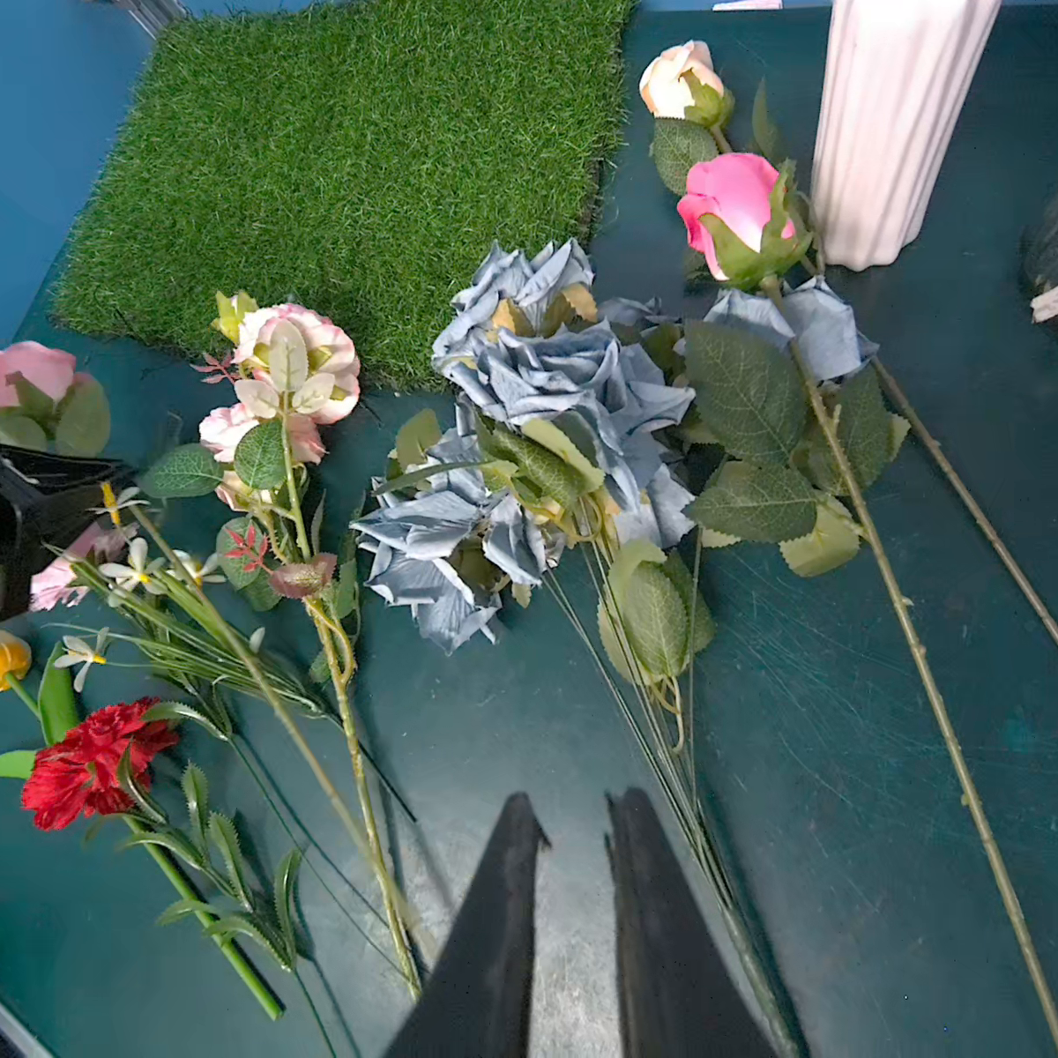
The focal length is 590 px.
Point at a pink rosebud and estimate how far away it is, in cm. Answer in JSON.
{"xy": [730, 185], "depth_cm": 26.7}
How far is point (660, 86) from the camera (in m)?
0.363
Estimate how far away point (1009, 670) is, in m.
0.265
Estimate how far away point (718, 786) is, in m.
0.283
